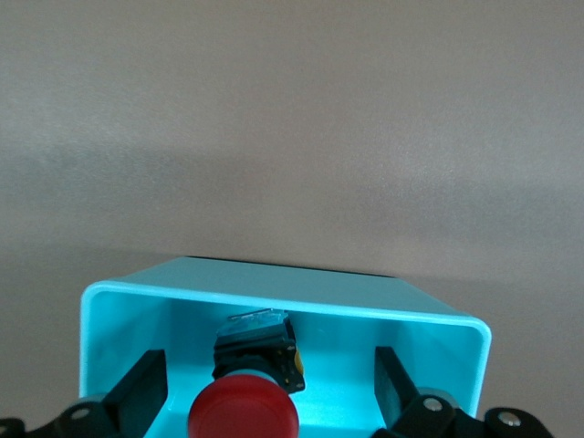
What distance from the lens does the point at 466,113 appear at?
18.2 cm

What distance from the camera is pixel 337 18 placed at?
0.175m

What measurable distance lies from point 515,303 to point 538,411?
0.069 metres

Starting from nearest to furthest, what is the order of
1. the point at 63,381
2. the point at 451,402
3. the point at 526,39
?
the point at 451,402 < the point at 526,39 < the point at 63,381

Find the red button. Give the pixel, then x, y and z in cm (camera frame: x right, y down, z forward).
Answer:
(245, 401), at (-1.6, 5.8, 11.4)

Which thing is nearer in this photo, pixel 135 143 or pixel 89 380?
pixel 89 380

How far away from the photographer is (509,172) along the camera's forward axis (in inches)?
7.32

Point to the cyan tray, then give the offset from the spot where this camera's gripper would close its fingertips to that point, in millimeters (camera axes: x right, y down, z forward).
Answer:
(119,301), offset (-58, -32, -27)

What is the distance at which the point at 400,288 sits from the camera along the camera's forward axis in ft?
0.543

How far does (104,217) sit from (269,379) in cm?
12.5

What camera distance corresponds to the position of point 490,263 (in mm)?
193

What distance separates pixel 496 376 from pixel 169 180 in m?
0.213

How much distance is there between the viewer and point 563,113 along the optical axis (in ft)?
0.597

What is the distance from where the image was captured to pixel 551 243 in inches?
7.54

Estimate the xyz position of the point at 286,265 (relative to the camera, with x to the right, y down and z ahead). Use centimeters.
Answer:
(-0.4, 2.3, 19.2)

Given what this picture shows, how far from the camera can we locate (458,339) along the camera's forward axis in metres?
0.137

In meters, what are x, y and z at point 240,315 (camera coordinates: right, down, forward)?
(-0.029, 0.049, 0.188)

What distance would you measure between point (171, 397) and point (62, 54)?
0.191 metres

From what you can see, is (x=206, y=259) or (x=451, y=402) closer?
(x=451, y=402)
